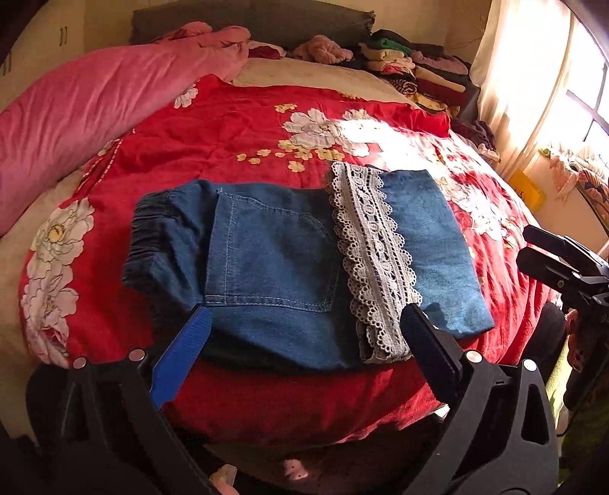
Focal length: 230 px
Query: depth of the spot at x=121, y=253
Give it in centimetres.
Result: 17.6 cm
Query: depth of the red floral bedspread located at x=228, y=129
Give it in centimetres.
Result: 33.2 cm
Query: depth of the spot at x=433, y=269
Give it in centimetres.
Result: 20.9 cm
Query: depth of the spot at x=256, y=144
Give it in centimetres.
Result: 32.2 cm
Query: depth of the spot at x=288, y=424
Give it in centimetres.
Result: 15.1 cm
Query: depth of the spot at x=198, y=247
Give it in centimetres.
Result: 15.6 cm
